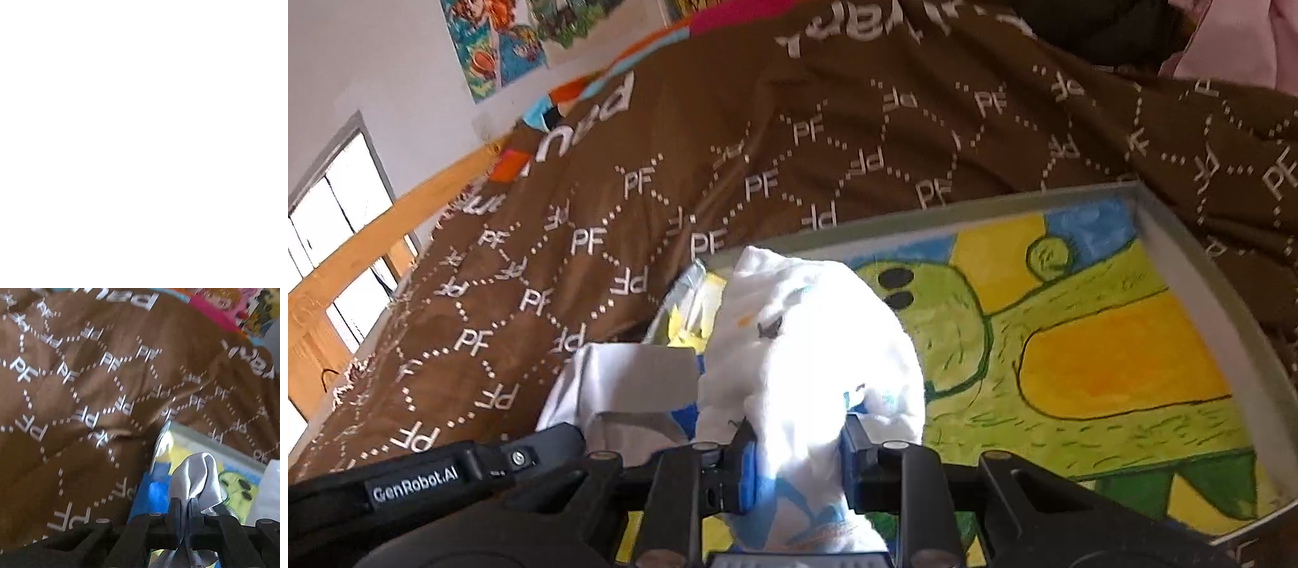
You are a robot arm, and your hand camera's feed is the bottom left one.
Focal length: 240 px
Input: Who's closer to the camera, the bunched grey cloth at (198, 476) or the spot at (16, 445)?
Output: The bunched grey cloth at (198, 476)
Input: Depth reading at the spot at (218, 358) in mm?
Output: Approx. 475 millimeters
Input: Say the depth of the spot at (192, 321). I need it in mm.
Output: Approx. 498 millimeters
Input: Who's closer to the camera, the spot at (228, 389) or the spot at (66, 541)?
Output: The spot at (66, 541)
